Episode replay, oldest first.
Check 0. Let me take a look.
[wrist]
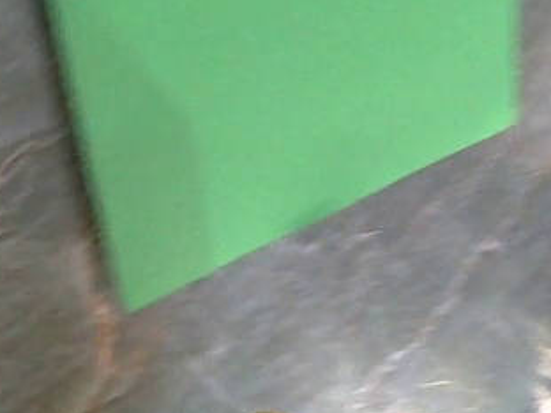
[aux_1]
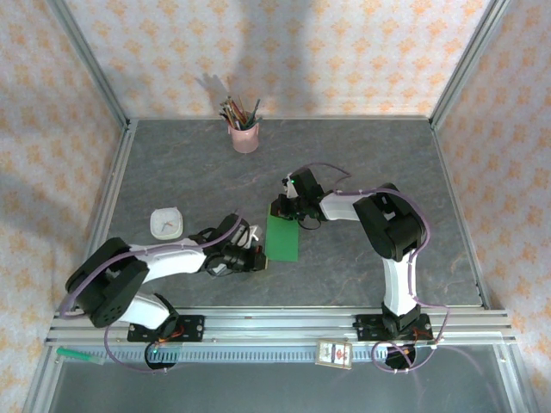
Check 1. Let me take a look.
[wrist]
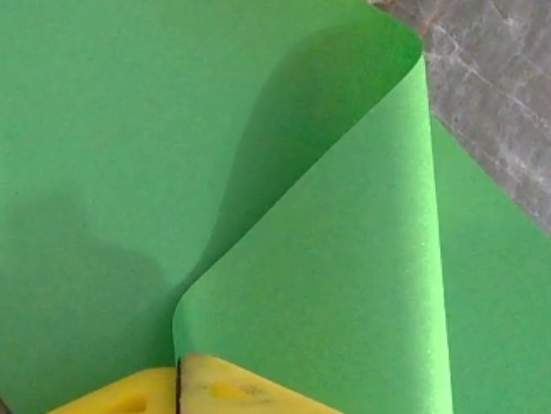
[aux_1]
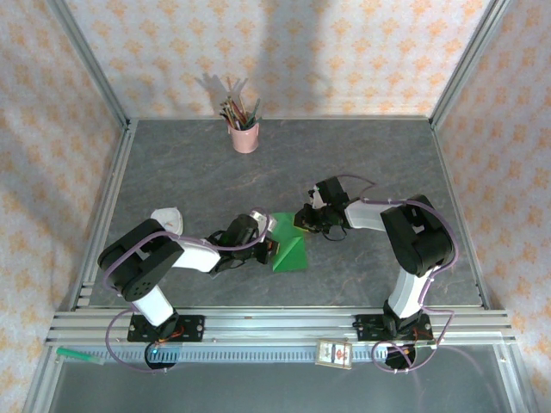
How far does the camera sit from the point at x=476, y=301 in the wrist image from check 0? I'd say 6.1 in.
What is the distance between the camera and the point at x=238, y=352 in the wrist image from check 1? 3.9 in.
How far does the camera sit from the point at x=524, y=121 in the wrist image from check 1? It's about 6.3 in away.
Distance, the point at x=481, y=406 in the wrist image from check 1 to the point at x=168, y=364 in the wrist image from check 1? I'd say 2.3 in.
